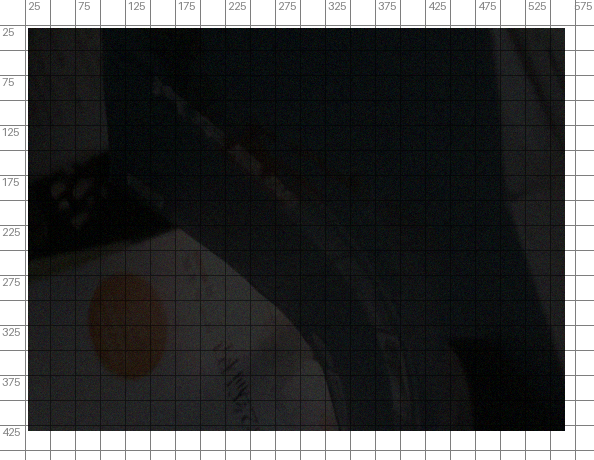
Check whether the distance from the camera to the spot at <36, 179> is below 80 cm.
Yep
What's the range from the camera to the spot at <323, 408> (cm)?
46.2 cm
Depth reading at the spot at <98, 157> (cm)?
33.5 cm
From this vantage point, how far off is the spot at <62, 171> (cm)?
33.4 cm
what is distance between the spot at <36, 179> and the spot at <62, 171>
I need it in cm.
1.4 cm
